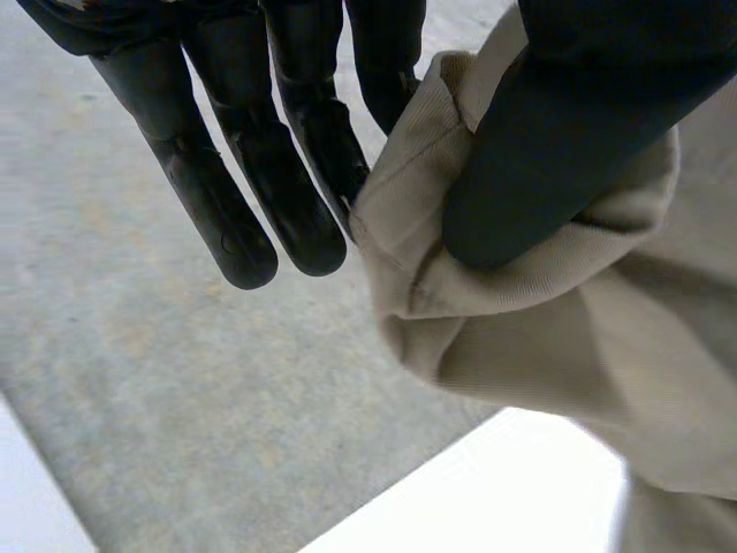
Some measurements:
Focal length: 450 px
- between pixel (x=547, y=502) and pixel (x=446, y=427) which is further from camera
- Pixel (x=446, y=427)
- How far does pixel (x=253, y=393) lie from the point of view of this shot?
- 27.0in
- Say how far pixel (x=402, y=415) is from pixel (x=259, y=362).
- 9.6in
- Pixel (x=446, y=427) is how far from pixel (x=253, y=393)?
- 12.4in
